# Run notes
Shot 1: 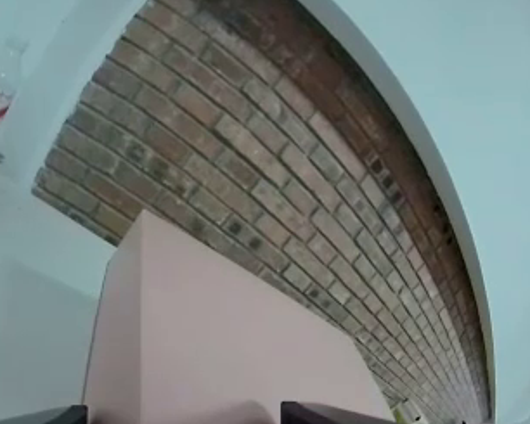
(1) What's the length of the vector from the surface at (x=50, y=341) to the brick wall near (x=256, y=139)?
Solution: 629 millimeters
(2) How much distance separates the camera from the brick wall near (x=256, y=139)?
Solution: 693 millimeters
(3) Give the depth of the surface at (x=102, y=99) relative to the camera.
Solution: 544 millimeters
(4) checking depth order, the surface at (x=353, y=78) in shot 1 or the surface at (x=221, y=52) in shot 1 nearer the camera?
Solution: The surface at (x=221, y=52) in shot 1
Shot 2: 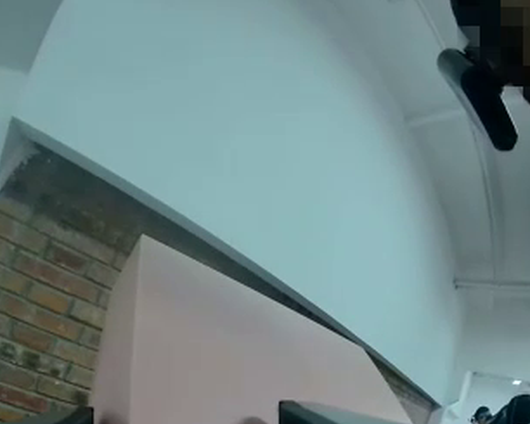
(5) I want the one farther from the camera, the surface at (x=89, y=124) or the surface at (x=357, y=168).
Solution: The surface at (x=357, y=168)
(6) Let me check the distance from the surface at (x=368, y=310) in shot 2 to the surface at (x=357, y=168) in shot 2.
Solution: 708 millimeters
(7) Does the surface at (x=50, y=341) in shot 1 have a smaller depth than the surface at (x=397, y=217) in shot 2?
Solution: Yes
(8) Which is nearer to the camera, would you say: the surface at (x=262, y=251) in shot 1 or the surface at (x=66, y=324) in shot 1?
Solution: The surface at (x=66, y=324) in shot 1
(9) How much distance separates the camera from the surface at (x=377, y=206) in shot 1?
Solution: 873 millimeters
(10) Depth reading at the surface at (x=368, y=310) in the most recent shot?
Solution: 1316 millimeters
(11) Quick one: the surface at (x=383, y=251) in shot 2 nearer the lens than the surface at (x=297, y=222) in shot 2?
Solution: No
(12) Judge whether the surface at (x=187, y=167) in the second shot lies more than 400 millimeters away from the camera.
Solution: Yes
